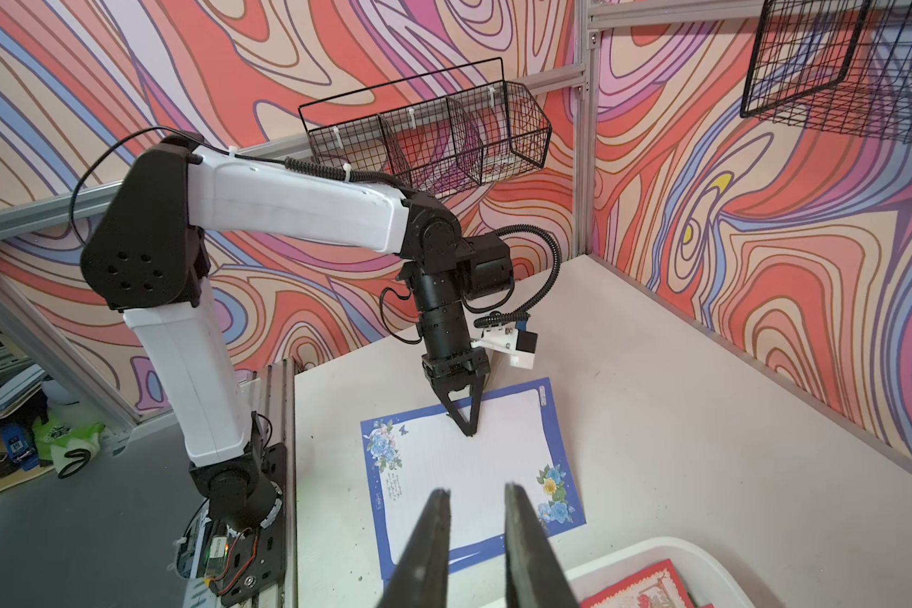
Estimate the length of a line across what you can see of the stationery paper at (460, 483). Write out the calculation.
Actual span ≈ 26.6 cm
Endpoints: (371, 505), (566, 458)
Span in pixels = √((566 - 371)² + (505 - 458)²) = 201 px
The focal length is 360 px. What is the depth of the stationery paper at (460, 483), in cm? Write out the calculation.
Distance from the camera = focal length × actual span / span in pixels = 360 × 26.6 / 201 = 47.6 cm
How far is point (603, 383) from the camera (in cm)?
60.0
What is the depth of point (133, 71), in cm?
48.7
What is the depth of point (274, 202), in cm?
31.7
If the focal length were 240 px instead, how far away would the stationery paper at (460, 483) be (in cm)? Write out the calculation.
Distance from the camera = focal length × actual span / span in pixels = 240 × 26.6 / 201 = 31.8 cm
